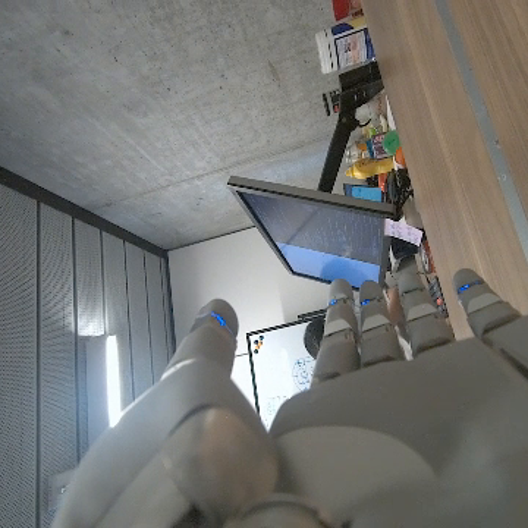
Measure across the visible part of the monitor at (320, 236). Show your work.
Physical size ~ 36.1 cm
Edge pixels: (254, 224), (388, 249)
Size in the image = sqrt((388 - 254)**2 + (249 - 224)**2) = 136 px
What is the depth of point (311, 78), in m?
1.346
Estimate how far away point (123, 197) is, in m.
1.852
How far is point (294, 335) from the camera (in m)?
2.050
